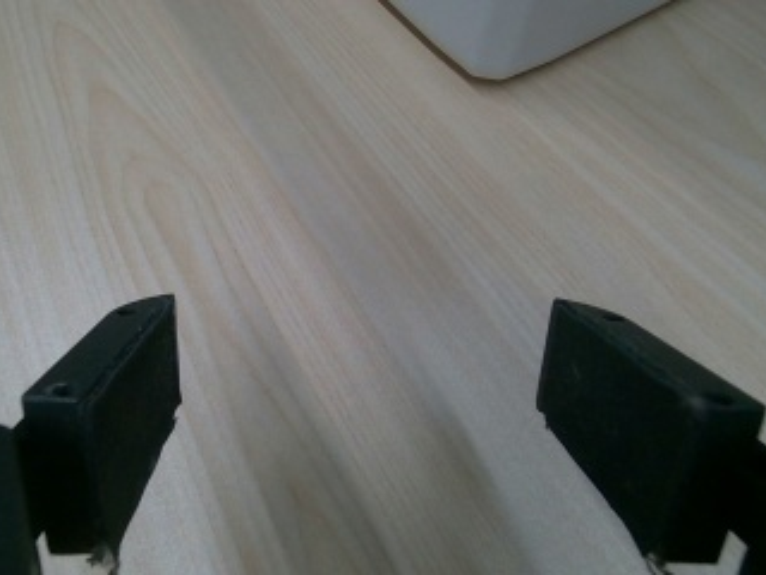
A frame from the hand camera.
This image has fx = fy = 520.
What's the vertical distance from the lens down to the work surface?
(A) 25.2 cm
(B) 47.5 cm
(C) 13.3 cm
C

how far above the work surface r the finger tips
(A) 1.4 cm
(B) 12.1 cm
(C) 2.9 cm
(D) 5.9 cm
C

